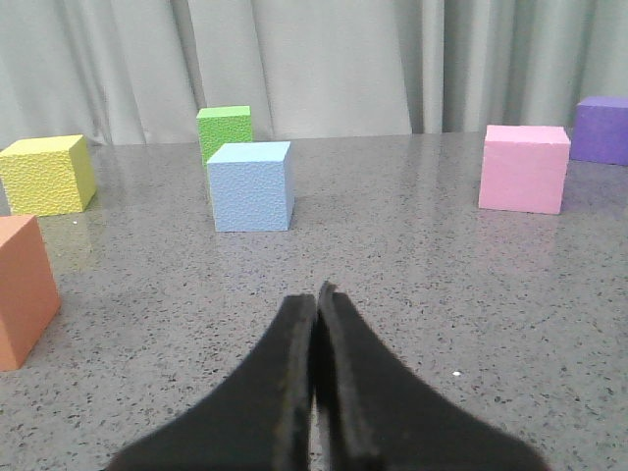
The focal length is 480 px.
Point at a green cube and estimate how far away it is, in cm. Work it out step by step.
Location: (223, 125)
Edge pixels: (199, 136), (251, 131)
Size in the image = sqrt((251 - 199)^2 + (136 - 131)^2) = 52 px
Real size: about 6.0 cm
Distance = focal length * real size / size in the image = 480 * 6.0 / 52 = 55.4 cm
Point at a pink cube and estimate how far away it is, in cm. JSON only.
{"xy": [526, 157], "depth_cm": 38.6}
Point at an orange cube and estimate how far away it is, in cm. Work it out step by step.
Location: (29, 296)
Edge pixels: (30, 216), (30, 350)
Size in the image = 350 - 216 = 134 px
Real size: about 7.4 cm
Distance = focal length * real size / size in the image = 480 * 7.4 / 134 = 26.5 cm
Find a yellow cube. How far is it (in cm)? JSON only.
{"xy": [46, 174], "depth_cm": 43.3}
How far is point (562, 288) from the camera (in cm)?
29.3
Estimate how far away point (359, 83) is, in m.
0.663
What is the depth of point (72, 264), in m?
0.354
